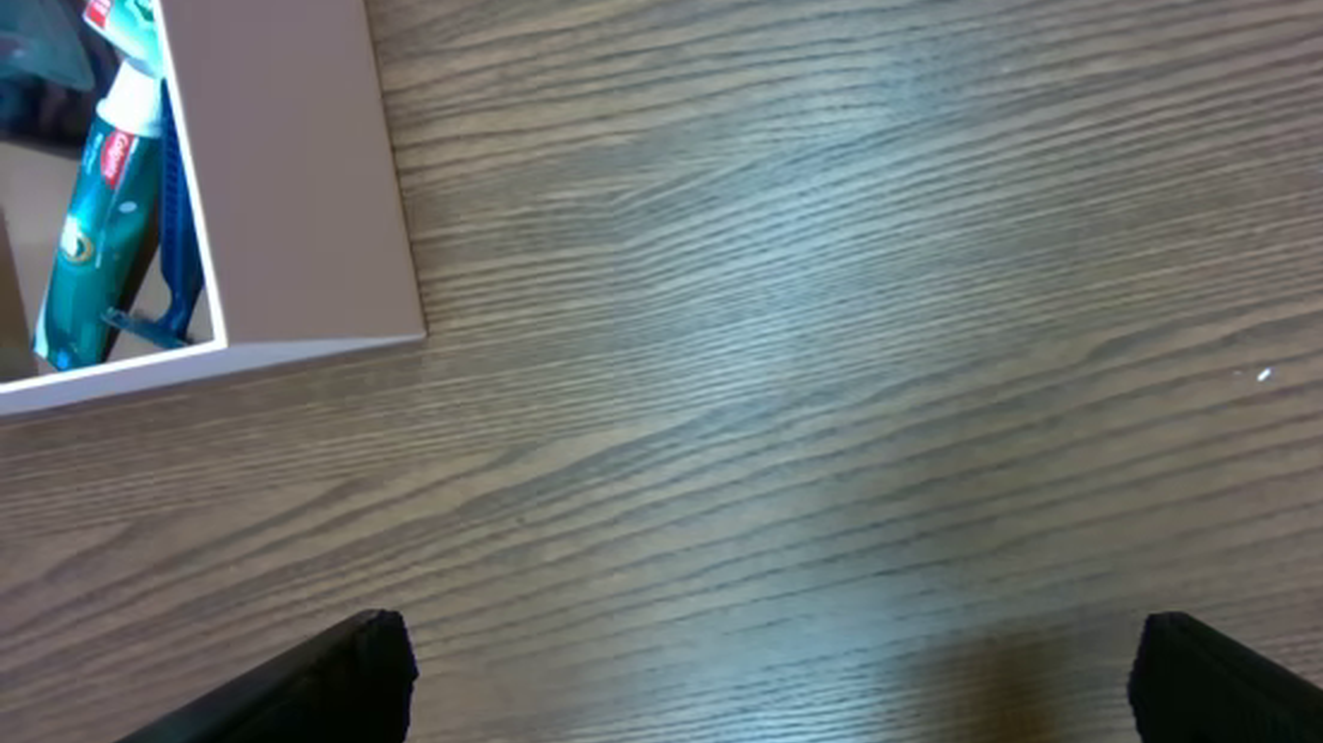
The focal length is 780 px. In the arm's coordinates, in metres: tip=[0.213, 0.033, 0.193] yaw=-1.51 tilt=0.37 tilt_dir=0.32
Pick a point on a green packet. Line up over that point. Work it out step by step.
Green packet: at (121, 8)
Spot straight below the gripper: (815, 425)
Gap right in the image ≈ -0.259 m
Gap up in the image ≈ 0.153 m
Image right, in the arm's axes = (cos(yaw), sin(yaw)) = (cos(-1.51), sin(-1.51)) = (0.061, -0.998)
Image up, in the arm's axes = (-sin(yaw), cos(yaw)) = (0.998, 0.061)
Move = gap right · image right + gap up · image up = -0.259 · (0.061, -0.998) + 0.153 · (0.998, 0.061) = (0.137, 0.268) m
Target = tip + move = (0.213, 0.033) + (0.137, 0.268) = (0.350, 0.301) m
Distance to move = √(0.137² + 0.268²) = 0.301 m
Lined up before the move (within 0.02 m)? 0.301 ≥ 0.02, so no
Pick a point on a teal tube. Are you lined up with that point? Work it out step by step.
Teal tube: at (113, 185)
Spot straight below the gripper: (815, 425)
Gap right in the image ≈ -0.265 m
Gap up in the image ≈ 0.088 m
Image right, in the arm's axes = (cos(yaw), sin(yaw)) = (cos(-1.51), sin(-1.51)) = (0.061, -0.998)
Image up, in the arm's axes = (-sin(yaw), cos(yaw)) = (0.998, 0.061)
Move = gap right · image right + gap up · image up = -0.265 · (0.061, -0.998) + 0.088 · (0.998, 0.061) = (0.072, 0.270) m
Target = tip + move = (0.213, 0.033) + (0.072, 0.270) = (0.285, 0.303) m
Distance to move = √(0.072² + 0.270²) = 0.279 m
Lined up (within 0.02 m)? 0.279 ≥ 0.02, so no
